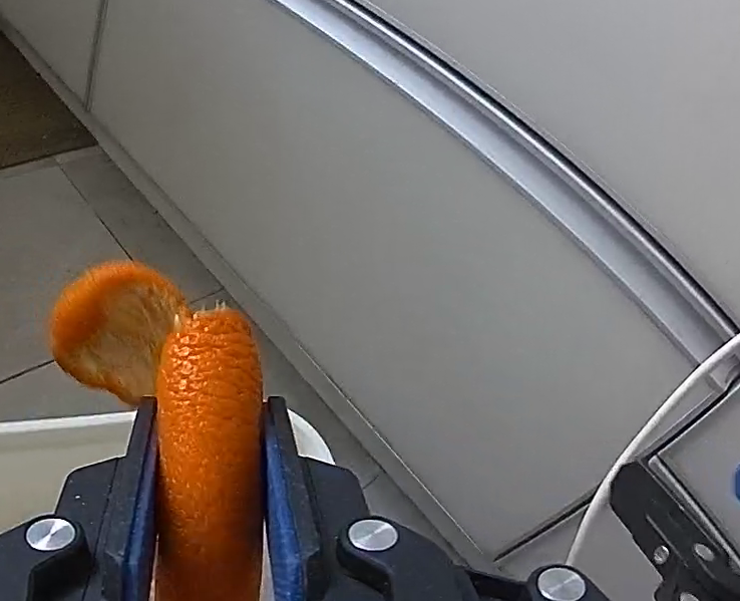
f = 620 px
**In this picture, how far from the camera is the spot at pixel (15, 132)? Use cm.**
Somewhere near 76.8 centimetres.

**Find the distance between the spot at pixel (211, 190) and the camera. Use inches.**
That's 24.9 inches.

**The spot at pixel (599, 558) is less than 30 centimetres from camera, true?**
no

